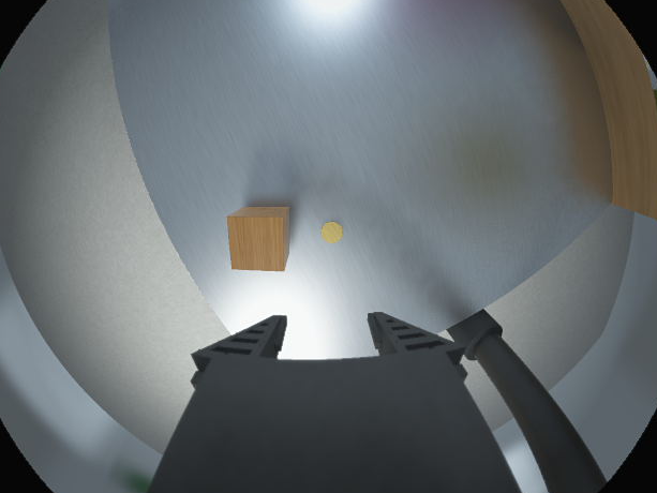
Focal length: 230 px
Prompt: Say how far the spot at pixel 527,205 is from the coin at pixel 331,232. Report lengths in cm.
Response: 32.4

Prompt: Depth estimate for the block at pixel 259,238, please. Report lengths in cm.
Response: 20.8

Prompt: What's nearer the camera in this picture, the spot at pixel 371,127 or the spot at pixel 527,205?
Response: spot at pixel 371,127

